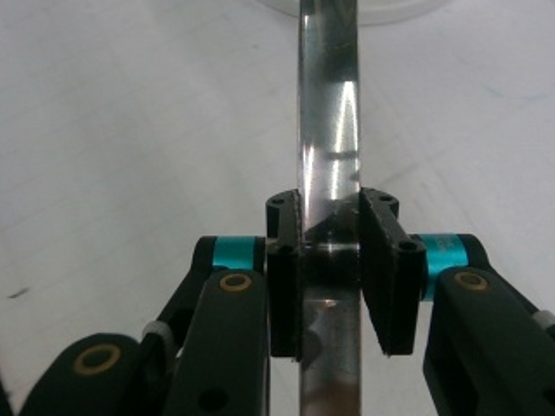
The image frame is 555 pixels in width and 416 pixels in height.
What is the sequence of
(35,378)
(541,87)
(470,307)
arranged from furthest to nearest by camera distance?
(541,87)
(35,378)
(470,307)

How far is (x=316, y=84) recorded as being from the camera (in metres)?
0.094

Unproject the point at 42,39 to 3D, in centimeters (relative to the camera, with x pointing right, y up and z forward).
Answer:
(-14.2, 10.2, 23.0)

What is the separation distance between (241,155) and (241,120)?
21 mm

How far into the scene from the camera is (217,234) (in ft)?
0.666

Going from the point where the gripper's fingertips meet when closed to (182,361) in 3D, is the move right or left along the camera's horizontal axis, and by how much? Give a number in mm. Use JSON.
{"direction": "left", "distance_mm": 25}

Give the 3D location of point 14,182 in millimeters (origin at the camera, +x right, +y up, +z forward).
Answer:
(-146, 14, 213)

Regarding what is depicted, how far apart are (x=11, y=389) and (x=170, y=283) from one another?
0.093 metres

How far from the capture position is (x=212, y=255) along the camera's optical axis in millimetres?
80

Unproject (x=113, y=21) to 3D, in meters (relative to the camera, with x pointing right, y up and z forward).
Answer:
(-0.099, 0.114, 0.231)

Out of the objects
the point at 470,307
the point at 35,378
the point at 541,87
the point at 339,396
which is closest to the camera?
the point at 470,307

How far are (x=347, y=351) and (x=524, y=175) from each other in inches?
6.89

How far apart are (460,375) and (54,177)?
22.0 cm

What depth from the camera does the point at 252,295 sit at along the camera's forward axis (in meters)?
0.065

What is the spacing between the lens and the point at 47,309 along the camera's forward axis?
0.199m

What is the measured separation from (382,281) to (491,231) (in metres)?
0.152

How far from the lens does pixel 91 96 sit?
222 millimetres

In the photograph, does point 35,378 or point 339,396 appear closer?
point 339,396

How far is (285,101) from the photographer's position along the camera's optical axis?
0.216 metres

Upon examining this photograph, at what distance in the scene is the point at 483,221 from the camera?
0.652 ft

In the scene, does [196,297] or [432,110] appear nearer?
[196,297]

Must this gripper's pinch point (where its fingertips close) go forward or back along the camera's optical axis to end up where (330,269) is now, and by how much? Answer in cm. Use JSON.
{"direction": "back", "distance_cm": 2.5}

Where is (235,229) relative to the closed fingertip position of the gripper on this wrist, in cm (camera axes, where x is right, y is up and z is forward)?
(-3.5, -0.5, 9.1)

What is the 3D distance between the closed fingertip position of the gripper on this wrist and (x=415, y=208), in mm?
109

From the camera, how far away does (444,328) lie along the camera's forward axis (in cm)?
6.5

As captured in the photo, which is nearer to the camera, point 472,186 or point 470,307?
point 470,307
